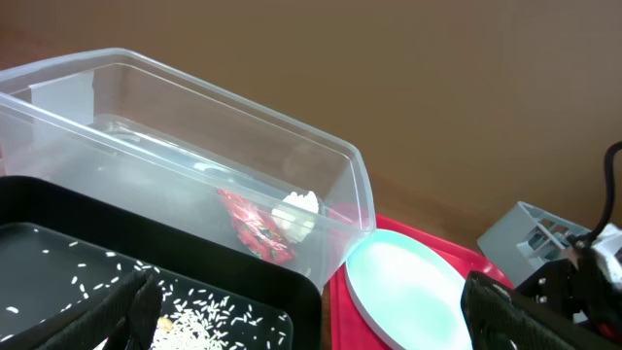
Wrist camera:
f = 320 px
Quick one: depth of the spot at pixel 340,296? around 33.0 centimetres
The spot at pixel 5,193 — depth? around 23.4 centimetres
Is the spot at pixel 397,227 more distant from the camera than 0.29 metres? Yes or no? yes
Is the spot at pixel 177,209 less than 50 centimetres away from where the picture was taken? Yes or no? yes
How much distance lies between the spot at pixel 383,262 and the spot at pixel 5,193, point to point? around 37.1 centimetres
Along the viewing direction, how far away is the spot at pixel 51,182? around 25.1 centimetres
